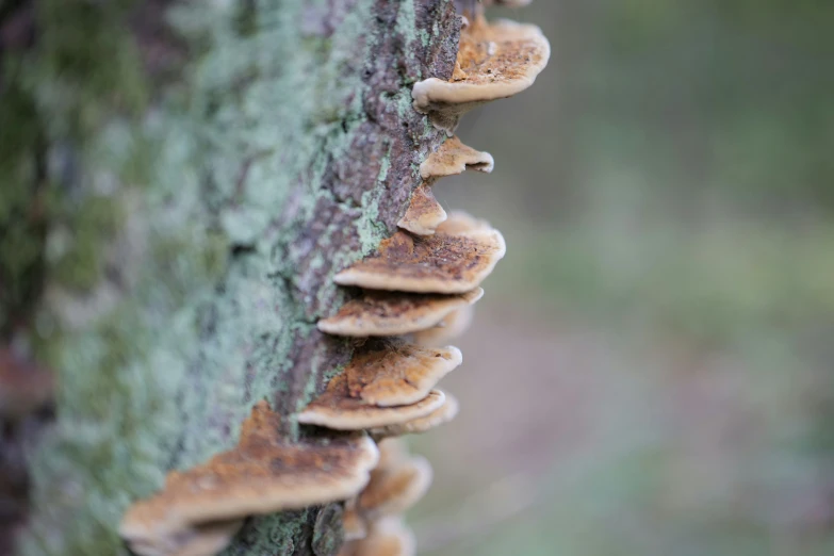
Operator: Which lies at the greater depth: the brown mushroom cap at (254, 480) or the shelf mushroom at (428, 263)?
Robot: I'd go with the shelf mushroom.
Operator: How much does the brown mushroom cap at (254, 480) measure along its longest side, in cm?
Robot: About 4.8 centimeters.
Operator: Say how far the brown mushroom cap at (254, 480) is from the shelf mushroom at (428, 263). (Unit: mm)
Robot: I'd say 58 millimeters.
